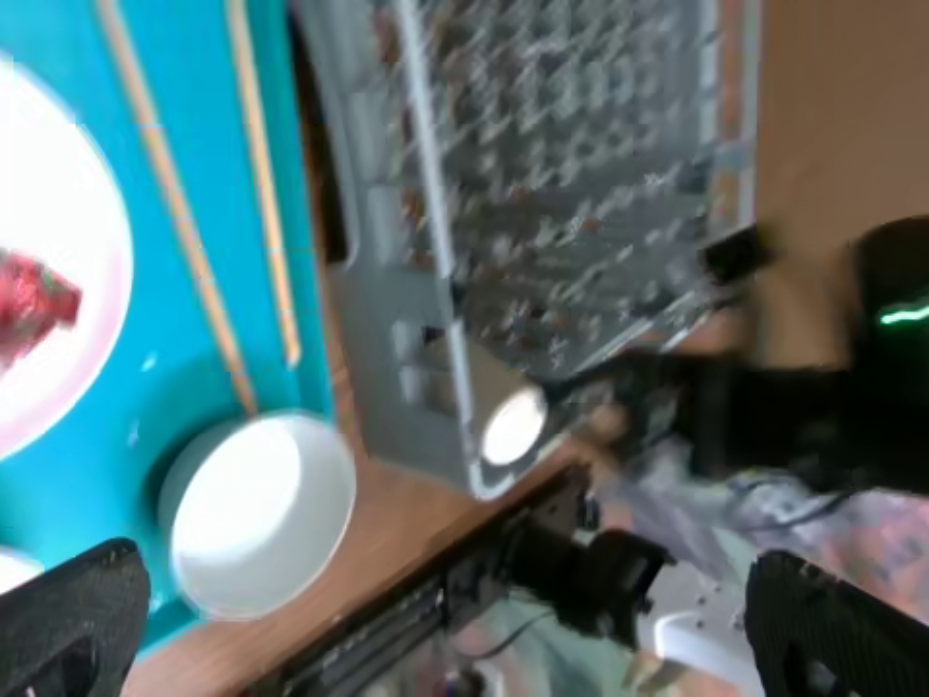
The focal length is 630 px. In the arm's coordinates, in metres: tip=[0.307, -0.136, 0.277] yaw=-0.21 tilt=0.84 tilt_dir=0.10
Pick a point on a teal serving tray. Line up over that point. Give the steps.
Teal serving tray: pixel (215, 175)
Going straight down, the gripper lands at: (16, 335)
Gap right in the picture ≈ 0.114 m
Gap up in the picture ≈ 0.069 m
Picture right, in the arm's axes = (cos(yaw), sin(yaw)) = (cos(-0.21), sin(-0.21)) = (0.978, -0.208)
Picture up, in the arm's axes = (-sin(yaw), cos(yaw)) = (0.208, 0.978)
Move = gap right · picture right + gap up · picture up = 0.114 · (0.978, -0.208) + 0.069 · (0.208, 0.978) = (0.126, 0.044) m
New position = tip + move = (0.307, -0.136) + (0.126, 0.044) = (0.433, -0.092) m
Length of the move = √(0.126² + 0.044²) = 0.133 m
Lined up before the move (within 0.02 m)? 0.133 ≥ 0.02, so no
